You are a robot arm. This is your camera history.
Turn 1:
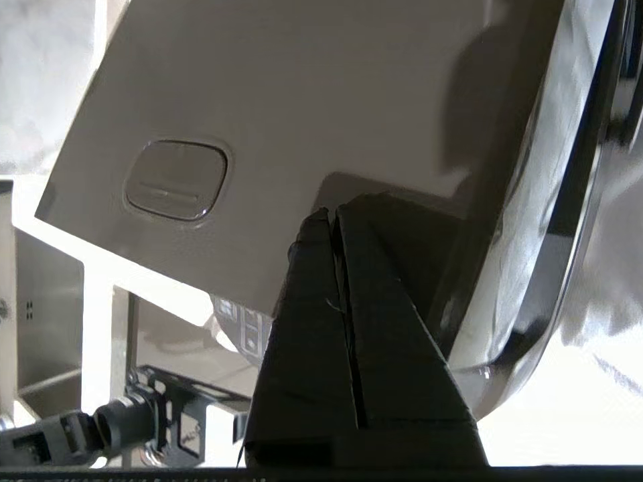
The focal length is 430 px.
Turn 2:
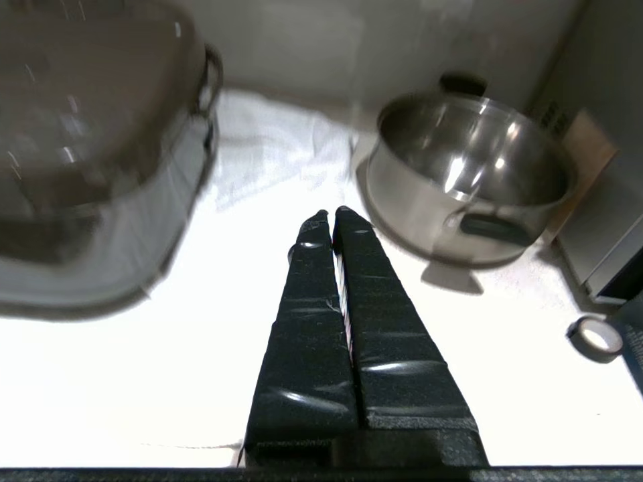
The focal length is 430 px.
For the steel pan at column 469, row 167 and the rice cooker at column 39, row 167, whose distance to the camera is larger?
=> The steel pan.
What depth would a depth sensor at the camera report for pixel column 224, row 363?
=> 40.0 centimeters.
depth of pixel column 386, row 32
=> 66.2 centimeters.
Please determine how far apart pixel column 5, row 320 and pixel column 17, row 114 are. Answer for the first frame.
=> 74.7 centimeters.
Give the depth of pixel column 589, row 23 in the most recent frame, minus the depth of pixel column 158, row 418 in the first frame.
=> -9.9 centimeters.
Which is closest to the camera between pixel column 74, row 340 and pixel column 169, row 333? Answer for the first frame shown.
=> Pixel column 169, row 333.
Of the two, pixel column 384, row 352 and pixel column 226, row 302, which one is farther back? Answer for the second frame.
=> Pixel column 226, row 302.
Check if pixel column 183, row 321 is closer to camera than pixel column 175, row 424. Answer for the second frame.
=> No.
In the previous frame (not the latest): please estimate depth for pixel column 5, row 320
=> 111.3 centimeters.
